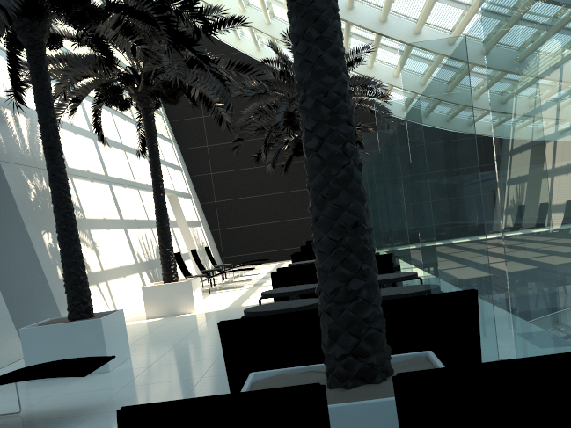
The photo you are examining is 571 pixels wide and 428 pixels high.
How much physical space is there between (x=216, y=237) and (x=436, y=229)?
1129 inches

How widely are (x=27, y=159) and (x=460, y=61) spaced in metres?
11.0

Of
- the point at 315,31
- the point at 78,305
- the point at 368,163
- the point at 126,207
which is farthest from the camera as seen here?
the point at 126,207

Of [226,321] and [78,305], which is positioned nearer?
[226,321]

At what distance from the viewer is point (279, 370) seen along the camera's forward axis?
4.10 meters

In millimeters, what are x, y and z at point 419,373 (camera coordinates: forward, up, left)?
(2479, -523, -441)

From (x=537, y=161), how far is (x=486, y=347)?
3.12 m

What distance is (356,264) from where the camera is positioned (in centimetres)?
358

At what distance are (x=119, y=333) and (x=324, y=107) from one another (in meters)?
6.67

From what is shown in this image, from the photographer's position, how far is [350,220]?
358 cm

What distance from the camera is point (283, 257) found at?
34.1 metres

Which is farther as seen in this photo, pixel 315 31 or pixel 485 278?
pixel 485 278

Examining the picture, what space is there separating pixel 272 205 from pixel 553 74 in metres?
31.1

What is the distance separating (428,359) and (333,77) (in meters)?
1.53

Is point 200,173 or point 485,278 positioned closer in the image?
point 485,278

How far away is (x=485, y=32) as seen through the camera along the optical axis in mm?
3102

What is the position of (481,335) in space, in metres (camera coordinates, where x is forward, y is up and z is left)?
(5.88, -0.94, -1.53)

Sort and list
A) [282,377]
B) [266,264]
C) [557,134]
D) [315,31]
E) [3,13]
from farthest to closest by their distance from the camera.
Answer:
[266,264] > [3,13] > [282,377] > [315,31] > [557,134]

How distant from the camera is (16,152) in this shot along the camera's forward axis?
14508 mm

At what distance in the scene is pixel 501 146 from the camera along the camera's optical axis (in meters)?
3.09

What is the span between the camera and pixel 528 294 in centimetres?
308

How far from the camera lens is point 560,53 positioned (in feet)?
10.1

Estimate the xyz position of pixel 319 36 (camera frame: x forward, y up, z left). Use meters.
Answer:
(3.64, 0.80, -0.16)
